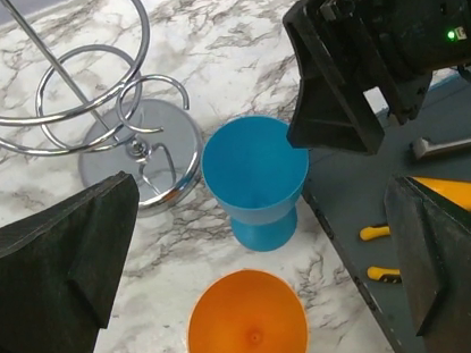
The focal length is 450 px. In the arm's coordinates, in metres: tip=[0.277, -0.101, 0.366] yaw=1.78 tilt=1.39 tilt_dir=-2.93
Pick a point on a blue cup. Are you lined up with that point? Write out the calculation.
Blue cup: pixel (255, 174)
Where the gripper would land if it went straight down: (270, 293)
Gap right in the picture ≈ -0.014 m
Gap up in the picture ≈ 0.107 m
Picture right, in the arm's axes = (cos(yaw), sin(yaw)) = (cos(1.78), sin(1.78)) = (-0.208, 0.978)
Picture up, in the arm's axes = (-sin(yaw), cos(yaw)) = (-0.978, -0.208)
Move = gap right × picture right + gap up × picture up = -0.014 × (-0.208, 0.978) + 0.107 × (-0.978, -0.208) = (-0.102, -0.036) m
Target = tip + move = (0.277, -0.101) + (-0.102, -0.036) = (0.175, -0.137) m
Distance to move = √((-0.102)² + (-0.036)²) = 0.108 m
Lined up (within 0.02 m)? 0.108 ≥ 0.02, so no
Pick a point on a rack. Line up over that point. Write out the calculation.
Rack: pixel (167, 171)
Where the gripper would land if it went straight down: (270, 293)
Gap right in the picture ≈ -0.120 m
Gap up in the picture ≈ 0.150 m
Picture right, in the arm's axes = (cos(yaw), sin(yaw)) = (cos(1.78), sin(1.78)) = (-0.208, 0.978)
Picture up, in the arm's axes = (-sin(yaw), cos(yaw)) = (-0.978, -0.208)
Move = gap right × picture right + gap up × picture up = -0.120 × (-0.208, 0.978) + 0.150 × (-0.978, -0.208) = (-0.122, -0.149) m
Target = tip + move = (0.277, -0.101) + (-0.122, -0.149) = (0.155, -0.250) m
Distance to move = √((-0.122)² + (-0.149)²) = 0.193 m
Lined up to begin with (within 0.02 m)? 0.193 ≥ 0.02, so no
